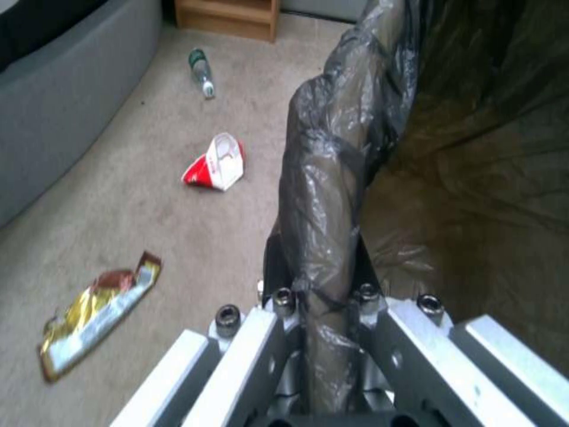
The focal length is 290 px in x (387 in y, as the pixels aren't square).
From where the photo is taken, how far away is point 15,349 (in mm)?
426

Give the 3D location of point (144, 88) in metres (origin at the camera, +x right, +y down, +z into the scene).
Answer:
(-0.406, -0.279, 0.840)

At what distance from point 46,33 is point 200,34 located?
23.96 inches

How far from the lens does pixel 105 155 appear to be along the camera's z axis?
0.667 metres

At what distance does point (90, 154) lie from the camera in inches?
26.10

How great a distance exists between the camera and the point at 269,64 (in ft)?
3.331

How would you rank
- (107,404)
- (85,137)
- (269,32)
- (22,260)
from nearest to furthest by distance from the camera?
1. (107,404)
2. (22,260)
3. (85,137)
4. (269,32)

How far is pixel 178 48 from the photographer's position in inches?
39.28

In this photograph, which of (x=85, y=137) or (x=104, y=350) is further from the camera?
(x=85, y=137)

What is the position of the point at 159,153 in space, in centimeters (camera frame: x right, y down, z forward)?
(-29.8, -11.2, 69.7)

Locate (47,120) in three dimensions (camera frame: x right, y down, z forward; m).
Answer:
(-0.455, -0.138, 0.552)

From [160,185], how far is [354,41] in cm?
59.1

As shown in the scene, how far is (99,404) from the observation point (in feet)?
1.310

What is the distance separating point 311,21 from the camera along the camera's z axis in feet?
4.244

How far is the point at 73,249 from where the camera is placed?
1.738 feet

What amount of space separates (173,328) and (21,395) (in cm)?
20.3

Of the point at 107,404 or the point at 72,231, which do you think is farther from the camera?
the point at 72,231

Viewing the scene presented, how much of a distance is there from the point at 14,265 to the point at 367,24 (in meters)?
0.633

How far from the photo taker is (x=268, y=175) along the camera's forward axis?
2.267 feet

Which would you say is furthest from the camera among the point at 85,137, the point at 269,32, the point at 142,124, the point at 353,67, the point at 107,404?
the point at 269,32

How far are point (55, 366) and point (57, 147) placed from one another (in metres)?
0.354

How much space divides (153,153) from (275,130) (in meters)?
0.316
